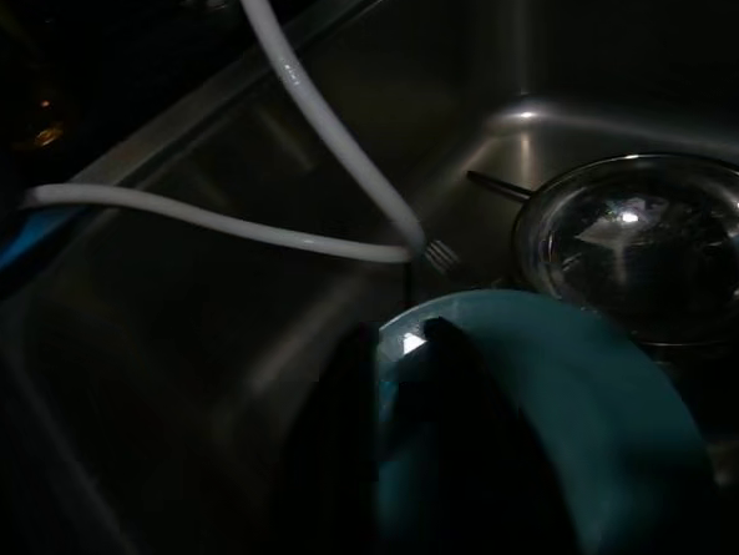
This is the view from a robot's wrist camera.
<question>Is the distance from the camera to point [725, 314] smaller than the distance from the camera to point [546, 232]?</question>
<answer>yes</answer>
<question>Please determine whether point [486, 247] is closer to the camera than point [142, 145].</question>
<answer>no</answer>
<question>Where along the depth axis is the drain strainer @ [638, 246], counting from the camera?</question>
<answer>35.5cm</answer>
<question>Quick check: how far is point [546, 232] from the drain strainer @ [638, 246]?</question>
<answer>6.2cm</answer>
<question>depth of point [514, 74]</question>
<answer>48.2cm</answer>
<question>Tell me how far into the scene point [557, 25] sits, measured from the camera.</question>
<answer>44.2cm</answer>
<question>Is point [562, 175] more distant from the camera than 16cm?</question>
<answer>yes</answer>
<question>Estimate how far point [562, 175] lies from point [557, 25] in the physical scene.</question>
<answer>15.1cm</answer>
